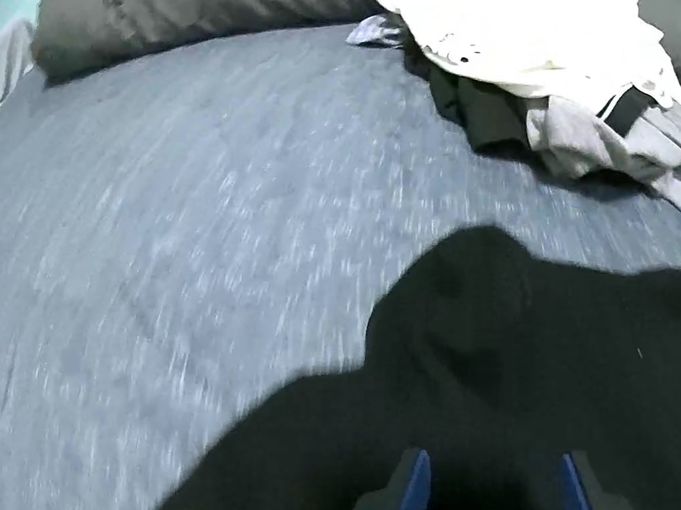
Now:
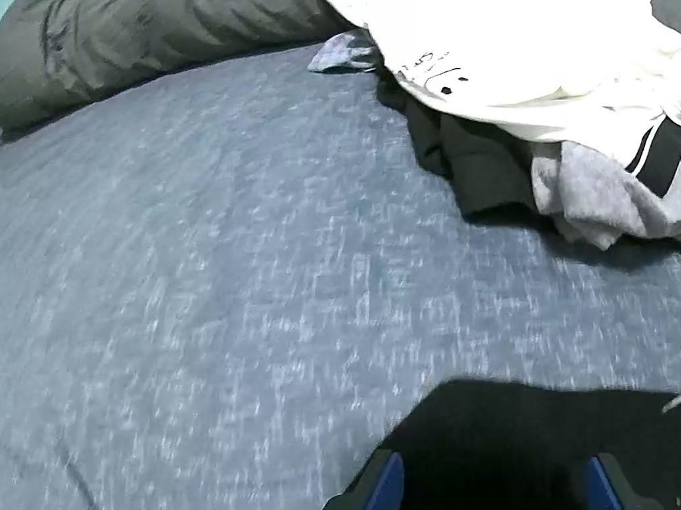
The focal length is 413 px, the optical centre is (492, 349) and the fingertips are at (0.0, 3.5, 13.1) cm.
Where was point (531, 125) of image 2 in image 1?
[525, 84]
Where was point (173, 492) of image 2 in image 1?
[231, 310]
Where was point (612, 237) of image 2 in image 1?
[586, 166]
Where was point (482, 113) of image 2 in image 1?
[489, 77]
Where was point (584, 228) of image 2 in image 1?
[563, 156]
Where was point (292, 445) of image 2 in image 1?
[338, 278]
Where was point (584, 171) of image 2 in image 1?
[563, 113]
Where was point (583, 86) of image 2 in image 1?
[568, 60]
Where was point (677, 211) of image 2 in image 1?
[635, 147]
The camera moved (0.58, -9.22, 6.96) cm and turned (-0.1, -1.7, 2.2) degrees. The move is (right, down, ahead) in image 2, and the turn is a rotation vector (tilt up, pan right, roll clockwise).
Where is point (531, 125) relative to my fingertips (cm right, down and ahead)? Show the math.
Match in image 1: (525, 84)
Lens distortion: too large to triangulate
Depth by eye ~ 24.9 cm
Right of the camera ~ 2.6 cm
Down from the camera ~ -15.2 cm
From the fingertips = (right, down, depth) - fingertips = (2.6, -15.2, 24.9) - (0.0, 3.5, 13.1) = (2.6, -18.7, 11.8) cm
Would the fingertips close on that exact spot? no
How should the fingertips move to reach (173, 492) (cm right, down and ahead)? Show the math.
Match in image 1: (231, 310)
Lens distortion: too large to triangulate
Depth by eye ~ 15.5 cm
Right of the camera ~ -16.4 cm
Down from the camera ~ 7.3 cm
From the fingertips = (right, down, depth) - fingertips = (-16.4, 7.3, 15.5) - (0.0, 3.5, 13.1) = (-16.4, 3.8, 2.4) cm
Would the fingertips close on that exact spot? no
